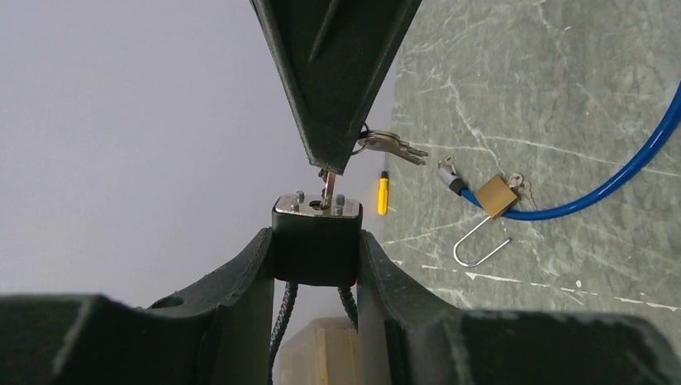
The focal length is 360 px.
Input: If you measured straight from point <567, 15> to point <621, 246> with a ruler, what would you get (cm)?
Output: 31.1 centimeters
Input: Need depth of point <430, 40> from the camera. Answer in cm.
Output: 75.8 centimeters
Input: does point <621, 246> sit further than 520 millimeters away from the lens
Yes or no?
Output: No
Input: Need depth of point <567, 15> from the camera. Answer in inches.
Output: 18.8 inches
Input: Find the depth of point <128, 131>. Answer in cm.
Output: 61.5 centimeters
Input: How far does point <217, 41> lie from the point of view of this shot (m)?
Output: 0.693 meters
